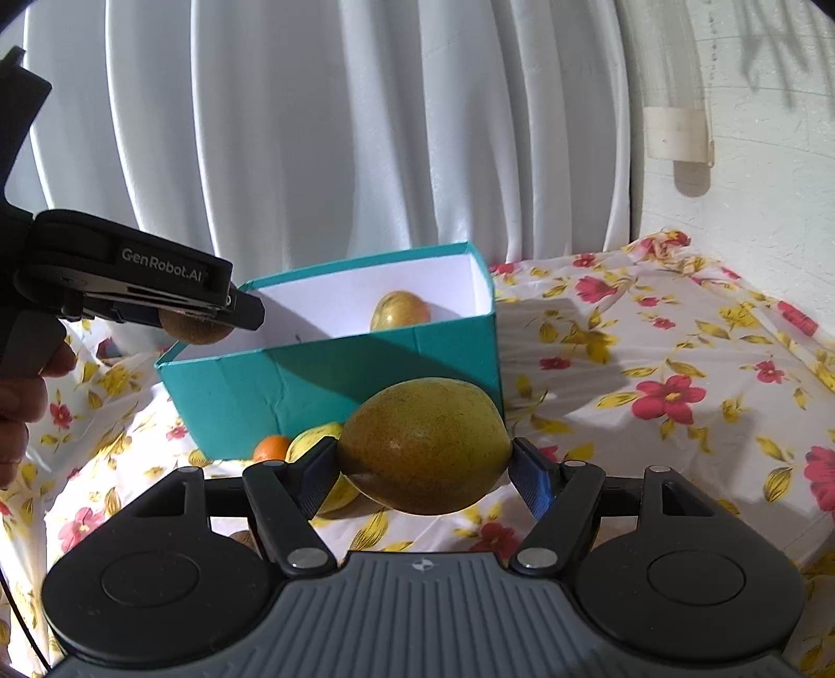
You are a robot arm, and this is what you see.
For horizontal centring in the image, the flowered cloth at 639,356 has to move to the left.
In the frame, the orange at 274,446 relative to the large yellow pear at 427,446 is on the left.
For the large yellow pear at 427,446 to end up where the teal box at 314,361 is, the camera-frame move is 76 millimetres to the left, 21 millimetres up and 153 millimetres forward.
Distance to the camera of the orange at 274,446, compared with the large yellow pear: farther.
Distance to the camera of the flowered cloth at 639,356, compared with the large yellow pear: farther.
